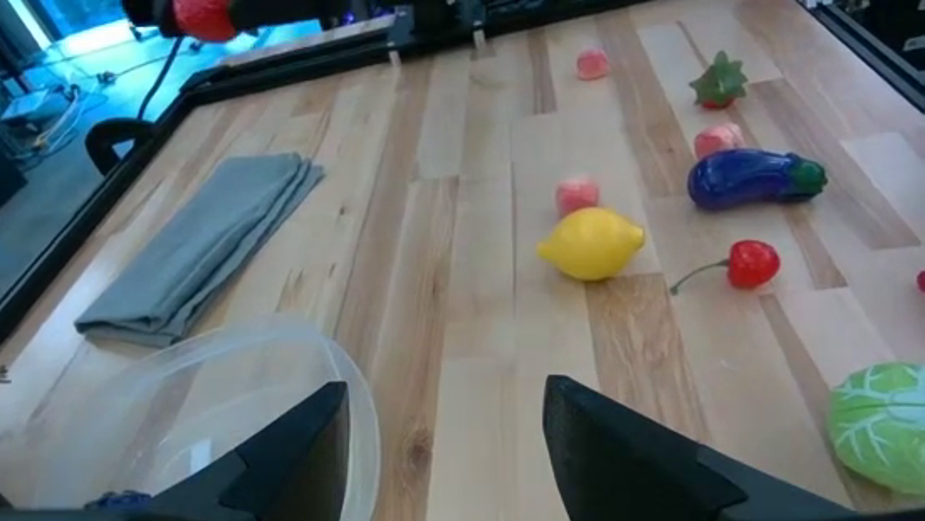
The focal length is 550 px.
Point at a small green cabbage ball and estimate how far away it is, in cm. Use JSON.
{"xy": [878, 400], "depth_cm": 21.0}
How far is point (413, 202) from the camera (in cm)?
46.0
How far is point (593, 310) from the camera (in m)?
0.329
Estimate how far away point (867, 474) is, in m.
0.214
